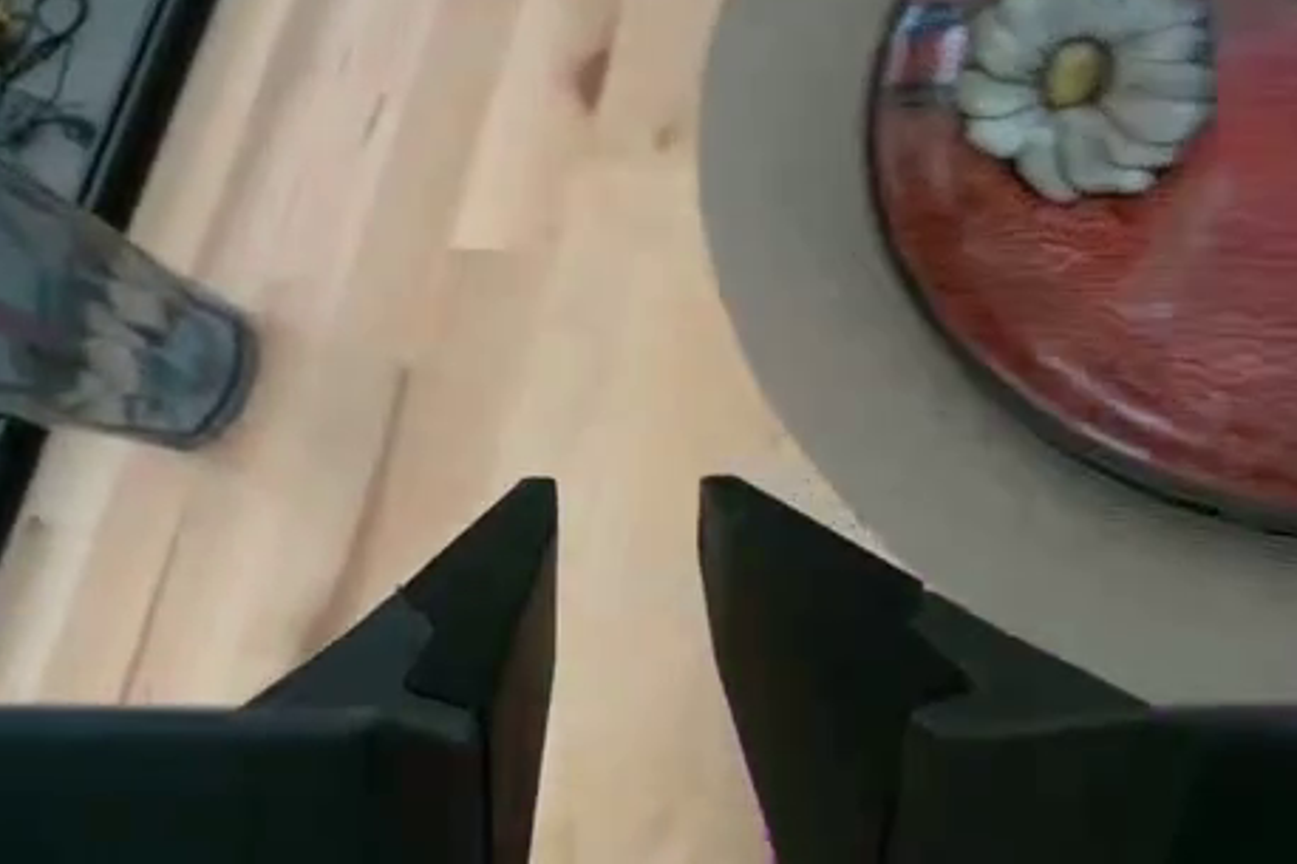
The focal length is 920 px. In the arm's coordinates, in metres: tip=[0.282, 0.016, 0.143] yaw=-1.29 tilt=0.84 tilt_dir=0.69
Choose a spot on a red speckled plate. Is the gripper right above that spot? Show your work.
Red speckled plate: at (1156, 114)
Spot straight below the gripper: (825, 645)
Offset right in the picture ≈ 0.100 m
Offset up in the picture ≈ 0.123 m
Picture right, in the arm's axes = (cos(yaw), sin(yaw)) = (cos(-1.29), sin(-1.29)) = (0.277, -0.961)
Picture up, in the arm's axes = (-sin(yaw), cos(yaw)) = (0.961, 0.277)
Move = offset right · picture right + offset up · picture up = 0.100 · (0.277, -0.961) + 0.123 · (0.961, 0.277) = (0.146, -0.062) m
Target = tip + move = (0.282, 0.016) + (0.146, -0.062) = (0.428, -0.046) m
Distance to move = √(0.146² + (-0.062)²) = 0.159 m
Lined up (within 0.02 m)? 0.159 ≥ 0.02, so no
